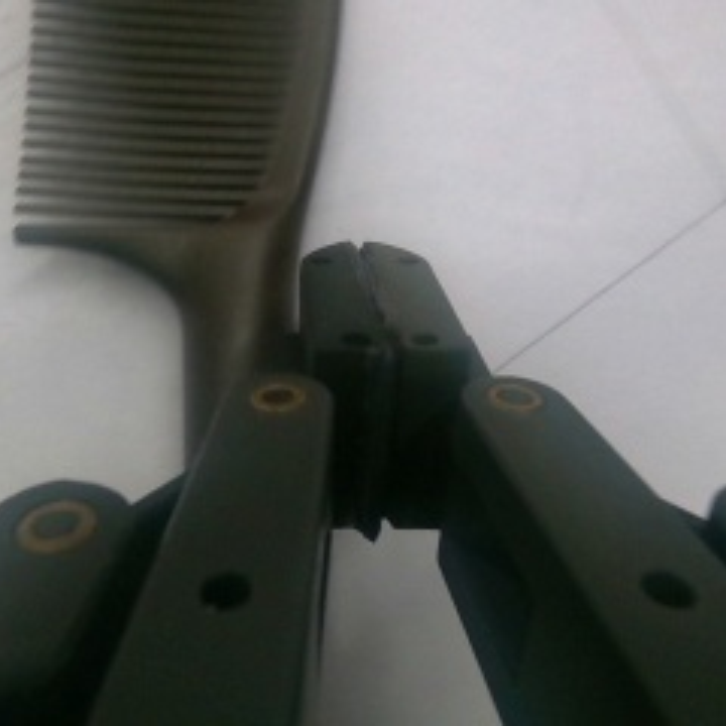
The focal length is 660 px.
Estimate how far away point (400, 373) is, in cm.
8.6
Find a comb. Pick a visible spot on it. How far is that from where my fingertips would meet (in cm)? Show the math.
Where the fingertips would meet: at (343, 334), depth ≈ 10.8 cm
Comb: at (179, 83), depth ≈ 11.4 cm
Forward = object depth − fingertip depth = 11.4 − 10.8 = 0.6 cm
Right of the fingertips ≈ -2.8 cm
Down from the fingertips ≈ -4.4 cm
Total distance = √(forward² + right² + down²) = √(0.6² + (-2.8)² + (-4.4)²) = 5.2 cm
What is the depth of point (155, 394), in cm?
11.6
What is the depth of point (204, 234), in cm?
11.1
